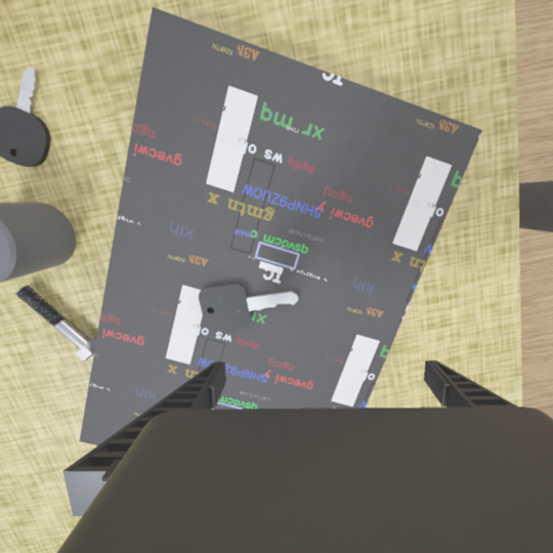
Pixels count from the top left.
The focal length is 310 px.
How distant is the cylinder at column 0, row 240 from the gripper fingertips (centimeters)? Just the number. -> 15.1
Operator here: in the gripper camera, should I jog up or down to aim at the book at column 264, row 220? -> up
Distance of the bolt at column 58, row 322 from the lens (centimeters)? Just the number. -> 17.6
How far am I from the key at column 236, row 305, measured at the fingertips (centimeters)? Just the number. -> 6.1
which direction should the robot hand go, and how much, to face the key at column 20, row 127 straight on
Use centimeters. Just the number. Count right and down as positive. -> (-15.3, -10.8)
